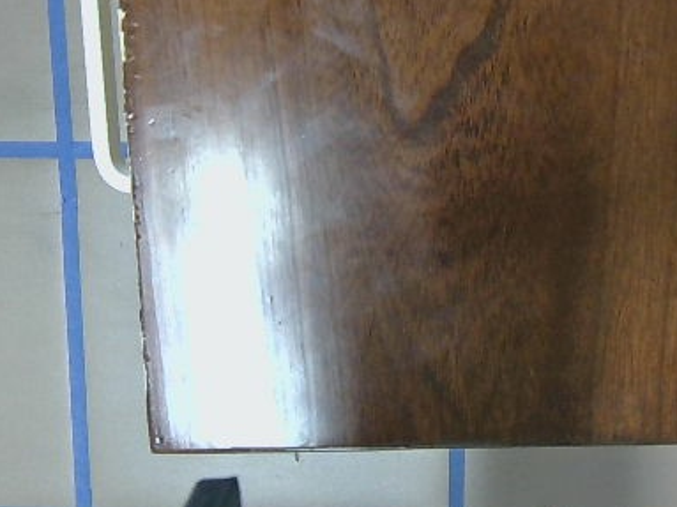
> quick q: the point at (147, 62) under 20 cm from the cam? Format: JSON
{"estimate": false}
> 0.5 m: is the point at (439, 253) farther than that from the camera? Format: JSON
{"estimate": false}
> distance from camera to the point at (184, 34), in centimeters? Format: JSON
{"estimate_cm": 28.1}
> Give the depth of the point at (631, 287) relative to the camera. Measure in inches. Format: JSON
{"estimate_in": 11.1}
